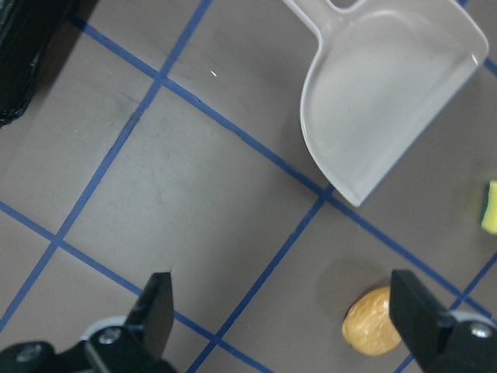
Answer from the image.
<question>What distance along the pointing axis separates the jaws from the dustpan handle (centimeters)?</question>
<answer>29.8 cm.</answer>
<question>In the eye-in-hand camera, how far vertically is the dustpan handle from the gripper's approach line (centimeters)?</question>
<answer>17.6 cm up.</answer>
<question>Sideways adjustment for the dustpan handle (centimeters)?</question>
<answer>5.7 cm to the right.</answer>
